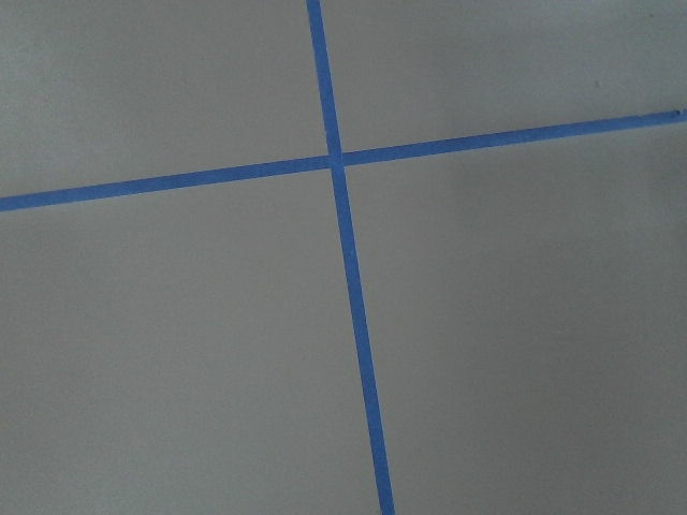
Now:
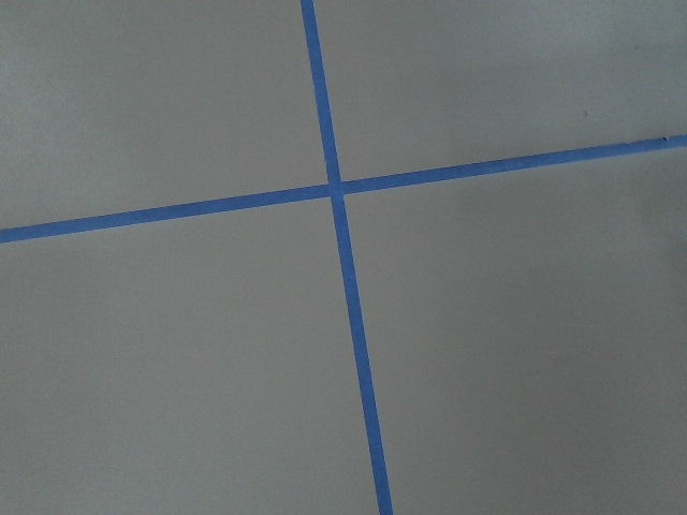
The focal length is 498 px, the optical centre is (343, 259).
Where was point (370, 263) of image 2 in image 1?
[371, 238]
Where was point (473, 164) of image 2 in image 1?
[479, 136]
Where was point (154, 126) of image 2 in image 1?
[146, 92]
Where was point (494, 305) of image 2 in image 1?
[499, 282]
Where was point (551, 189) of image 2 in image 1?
[559, 163]
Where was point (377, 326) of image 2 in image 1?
[377, 303]
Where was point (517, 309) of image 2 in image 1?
[523, 287]
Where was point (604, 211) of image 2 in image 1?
[615, 187]
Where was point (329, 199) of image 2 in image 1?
[328, 170]
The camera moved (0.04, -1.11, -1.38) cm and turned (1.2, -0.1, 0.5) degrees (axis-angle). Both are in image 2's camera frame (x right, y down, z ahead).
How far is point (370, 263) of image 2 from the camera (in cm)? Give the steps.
Same point in image 1: (371, 238)
Lens distortion: small
Without the rotation = (371, 238) rotated by (-1.2, 0.1, -0.5) degrees = (372, 248)
Shift in y = 248 - 263 = -15 px
Pixels from centre = 248 - 259 = -11 px
Depth = (focal length × move down - pixels from centre × move ahead) / shift = (498 × (-1.11) - (-11) × (-1.38)) / (-15) = (-552.78 - 15.18) / (-15) = -567.96 / (-15) = 37.9 cm
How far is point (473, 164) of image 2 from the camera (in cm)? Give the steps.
Same point in image 1: (479, 136)
Lens distortion: small
Without the rotation = (479, 136) rotated by (-1.2, 0.1, -0.5) degrees = (478, 146)
Shift in y = 146 - 164 = -18 px
Pixels from centre = 146 - 259 = -113 px
Depth = (focal length × move down - pixels from centre × move ahead) / shift = (498 × (-1.11) - (-113) × (-1.38)) / (-18) = (-552.78 - 155.94) / (-18) = -708.72 / (-18) = 39.4 cm
